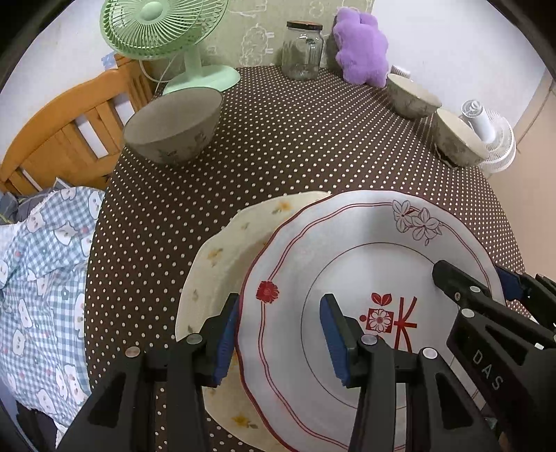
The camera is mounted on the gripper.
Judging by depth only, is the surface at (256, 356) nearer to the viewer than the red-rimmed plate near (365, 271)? yep
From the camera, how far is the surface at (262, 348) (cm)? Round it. 9 cm
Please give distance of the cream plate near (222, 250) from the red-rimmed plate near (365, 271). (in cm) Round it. 10 cm
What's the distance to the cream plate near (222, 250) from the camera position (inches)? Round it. 6 in
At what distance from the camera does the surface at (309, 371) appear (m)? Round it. 0.10 m
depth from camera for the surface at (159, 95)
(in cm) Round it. 33 cm
